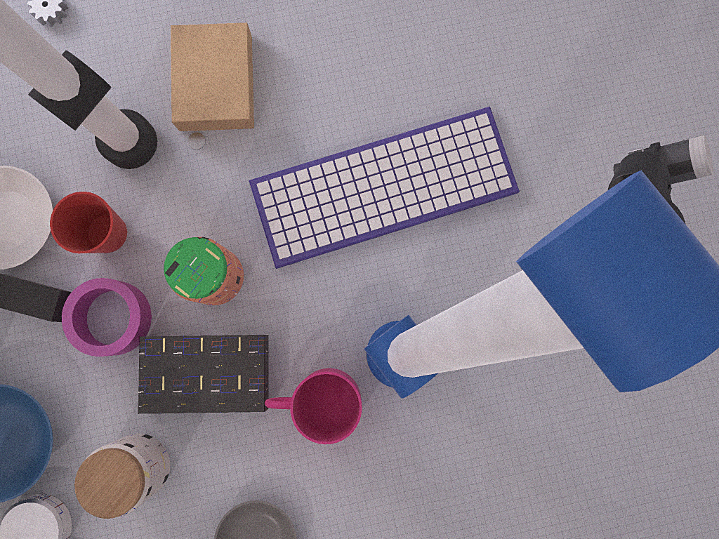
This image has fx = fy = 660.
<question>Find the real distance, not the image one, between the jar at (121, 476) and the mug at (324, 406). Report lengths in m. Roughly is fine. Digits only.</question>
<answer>0.27</answer>
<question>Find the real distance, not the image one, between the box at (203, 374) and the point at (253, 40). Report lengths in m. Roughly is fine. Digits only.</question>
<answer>0.48</answer>
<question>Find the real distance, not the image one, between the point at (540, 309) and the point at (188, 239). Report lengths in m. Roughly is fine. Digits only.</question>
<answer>0.56</answer>
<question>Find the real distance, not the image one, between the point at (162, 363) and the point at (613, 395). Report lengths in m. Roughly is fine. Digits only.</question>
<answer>0.61</answer>
